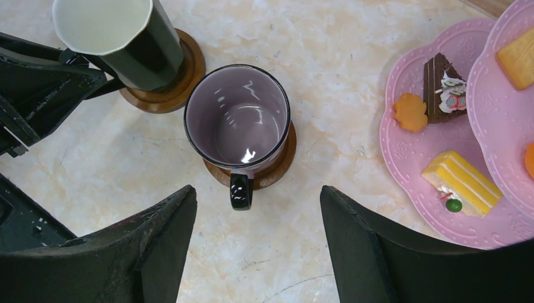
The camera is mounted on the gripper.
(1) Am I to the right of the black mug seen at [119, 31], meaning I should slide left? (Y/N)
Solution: Y
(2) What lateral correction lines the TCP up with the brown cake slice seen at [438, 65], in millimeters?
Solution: Maybe 186 millimetres right.
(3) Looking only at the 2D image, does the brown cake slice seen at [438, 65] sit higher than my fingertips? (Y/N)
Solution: Y.
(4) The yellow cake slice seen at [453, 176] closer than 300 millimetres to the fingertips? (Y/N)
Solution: Y
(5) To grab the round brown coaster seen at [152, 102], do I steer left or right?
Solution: From what I can see, left.
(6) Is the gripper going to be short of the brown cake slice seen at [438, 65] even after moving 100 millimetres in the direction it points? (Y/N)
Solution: Y
